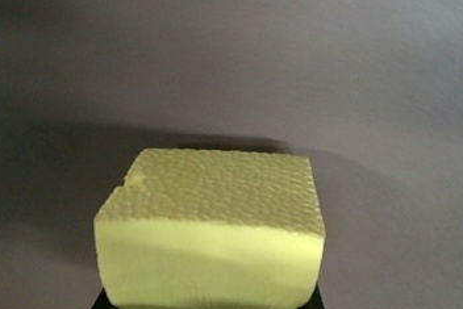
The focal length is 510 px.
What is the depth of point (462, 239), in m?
0.202
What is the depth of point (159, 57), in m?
0.193
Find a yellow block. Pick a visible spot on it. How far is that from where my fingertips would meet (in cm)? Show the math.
Where the fingertips would meet: pixel (212, 291), depth ≈ 16.4 cm
Yellow block: pixel (209, 236), depth ≈ 12.4 cm
Ahead = object depth - fingertip depth = 12.4 - 16.4 = -4.0 cm
Right of the fingertips ≈ 0.2 cm
Down from the fingertips ≈ -2.8 cm
Total distance = √(ahead² + right² + down²) = √((-4.0)² + 0.2² + (-2.8)²) = 4.9 cm
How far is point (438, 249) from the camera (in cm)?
20.4
